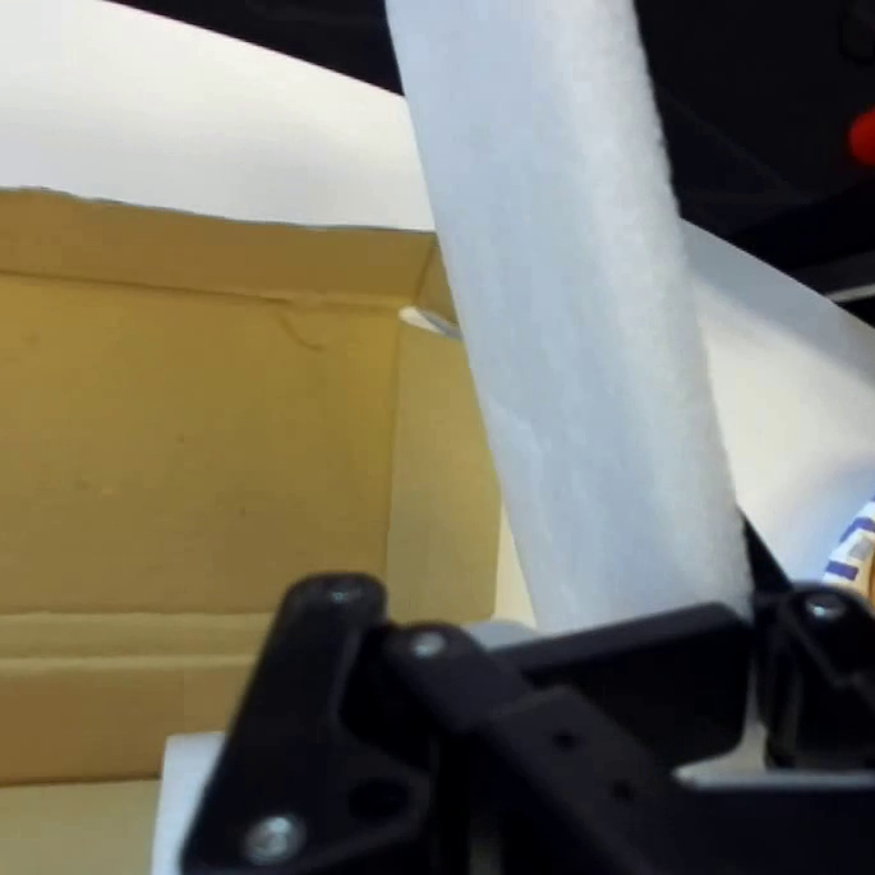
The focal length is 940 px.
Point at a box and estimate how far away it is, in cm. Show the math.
Position in the image: (91, 413)
Edge pixels: (106, 203), (106, 778)
Span in the image = 778 − 203 = 575 px
Physical span ≈ 18.9 cm
Distance = focal length × physical span ÷ span in the image = 940 × 18.9 ÷ 575 = 30.9 cm
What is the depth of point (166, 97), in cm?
30.9
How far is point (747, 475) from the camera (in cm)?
37.4
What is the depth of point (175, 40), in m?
0.309
